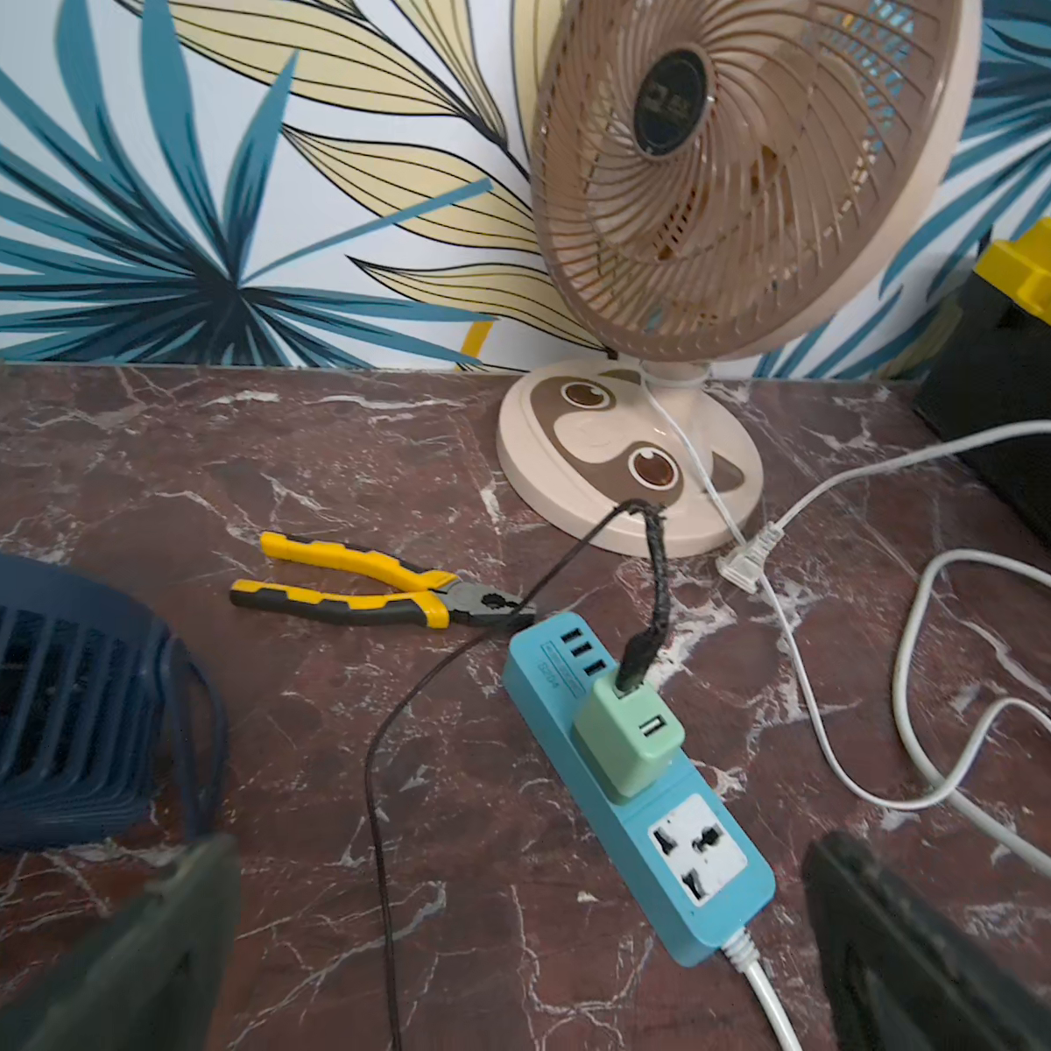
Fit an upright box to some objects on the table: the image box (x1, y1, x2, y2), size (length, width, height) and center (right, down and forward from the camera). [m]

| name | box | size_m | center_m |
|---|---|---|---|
| yellow black pliers | [229, 532, 535, 629] | [0.174, 0.039, 0.018] | [-0.083, 0.040, 0.356] |

